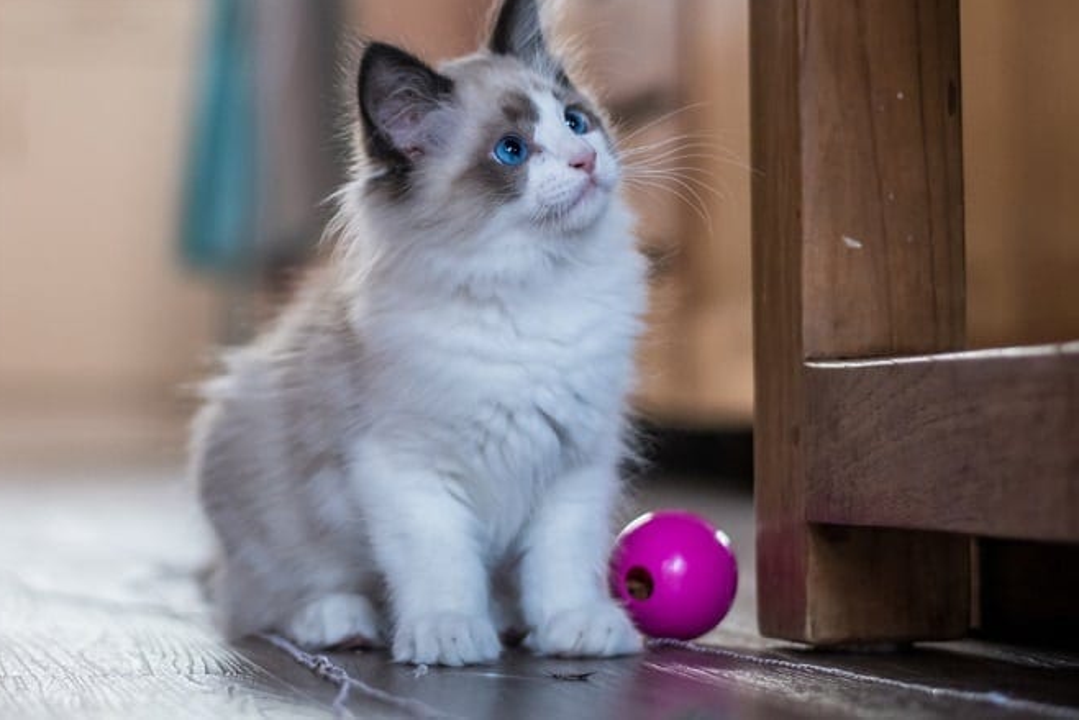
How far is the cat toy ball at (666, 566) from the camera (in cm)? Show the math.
Endpoints: (673, 509), (674, 641)
Actual size: about 4.2 cm
Apparent size = sqrt((674 - 673)^2 + (641 - 509)^2) = 132 px
Focal length: about 3590 px
Depth = focal length * actual size / apparent size = 3590 * 4.2 / 132 = 114.2 cm
